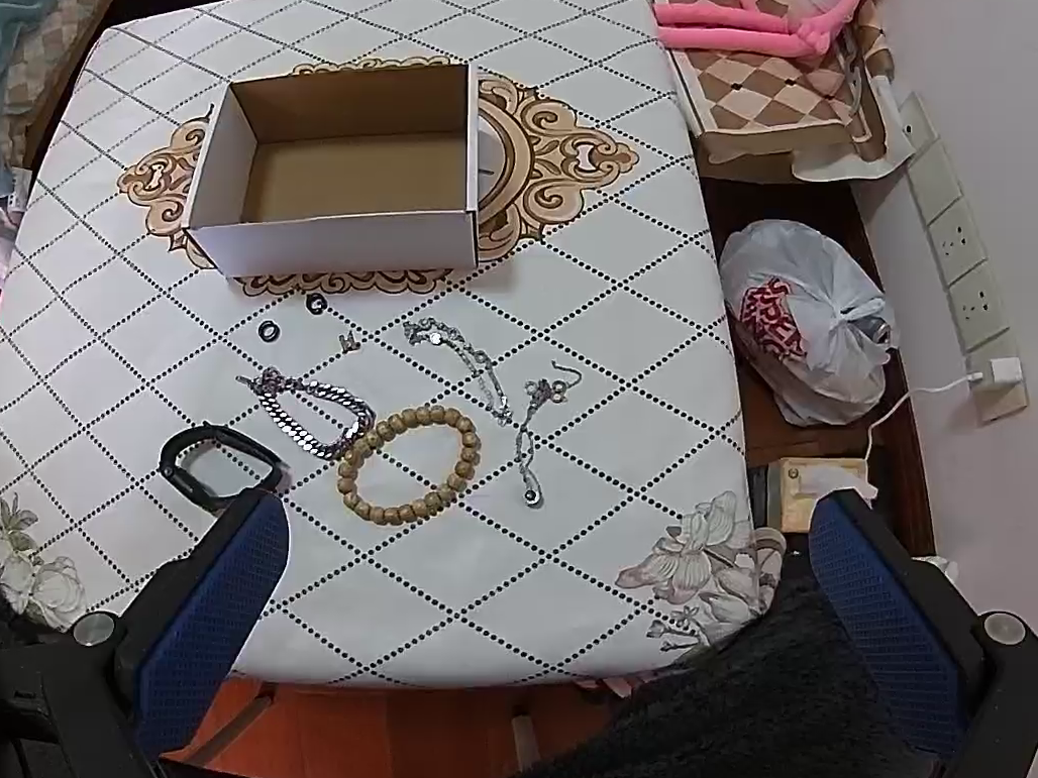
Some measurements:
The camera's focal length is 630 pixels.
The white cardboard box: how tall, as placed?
0.070m
